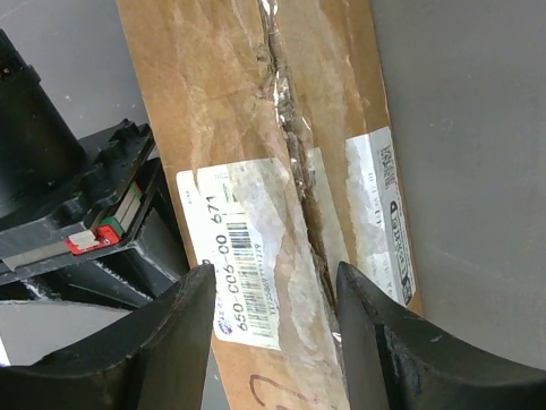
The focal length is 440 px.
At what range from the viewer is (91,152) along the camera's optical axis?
0.19 metres

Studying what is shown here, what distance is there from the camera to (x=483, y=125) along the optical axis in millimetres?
175

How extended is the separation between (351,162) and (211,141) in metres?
0.05

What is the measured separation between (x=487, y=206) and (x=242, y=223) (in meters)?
0.10

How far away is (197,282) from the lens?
124 mm

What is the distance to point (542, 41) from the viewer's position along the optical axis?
15.7 cm

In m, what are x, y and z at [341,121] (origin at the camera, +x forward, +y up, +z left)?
(0.146, 0.027, -0.022)

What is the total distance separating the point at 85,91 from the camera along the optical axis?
32.1 centimetres

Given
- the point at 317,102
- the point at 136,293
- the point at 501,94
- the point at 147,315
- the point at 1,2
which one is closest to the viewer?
the point at 147,315

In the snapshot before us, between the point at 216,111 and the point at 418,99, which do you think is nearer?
the point at 216,111

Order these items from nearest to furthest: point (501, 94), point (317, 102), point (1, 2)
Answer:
1. point (317, 102)
2. point (501, 94)
3. point (1, 2)

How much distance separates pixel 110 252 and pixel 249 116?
0.07 m

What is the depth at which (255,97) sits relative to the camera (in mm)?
143

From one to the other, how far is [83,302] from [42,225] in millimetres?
64

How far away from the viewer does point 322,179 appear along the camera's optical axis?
0.473ft

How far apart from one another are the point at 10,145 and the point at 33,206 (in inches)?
0.90

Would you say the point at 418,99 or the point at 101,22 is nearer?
the point at 418,99

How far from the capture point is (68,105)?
0.34 meters

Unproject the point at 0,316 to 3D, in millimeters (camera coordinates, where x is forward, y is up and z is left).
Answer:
(562, -145, 353)

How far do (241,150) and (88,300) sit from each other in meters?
0.11

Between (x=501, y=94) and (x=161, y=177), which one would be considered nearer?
(x=501, y=94)

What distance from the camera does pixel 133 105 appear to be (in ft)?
0.96

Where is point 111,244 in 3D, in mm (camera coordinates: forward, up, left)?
(159, -14, 58)
